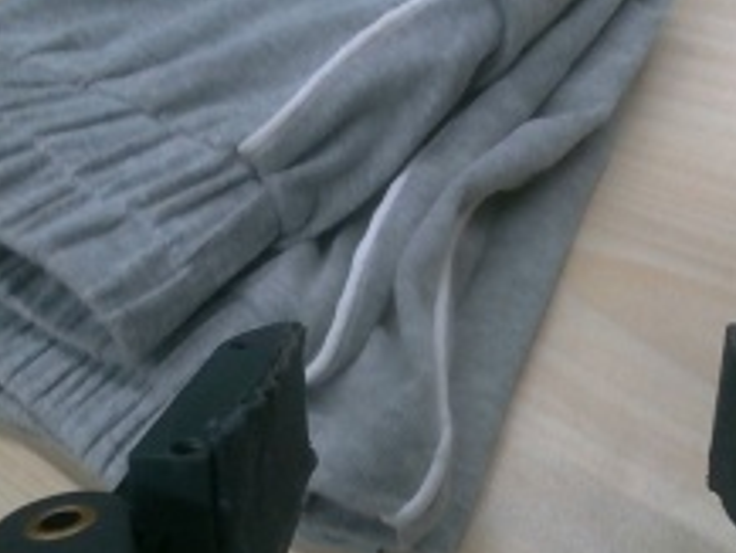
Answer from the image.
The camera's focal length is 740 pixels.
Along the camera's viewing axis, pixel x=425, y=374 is 14.4 cm out.
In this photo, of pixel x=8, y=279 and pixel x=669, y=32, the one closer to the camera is pixel x=8, y=279.
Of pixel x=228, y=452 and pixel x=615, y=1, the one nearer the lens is pixel x=228, y=452.
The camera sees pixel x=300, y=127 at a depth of 15.6 cm.
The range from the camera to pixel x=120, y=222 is 14.8 cm.
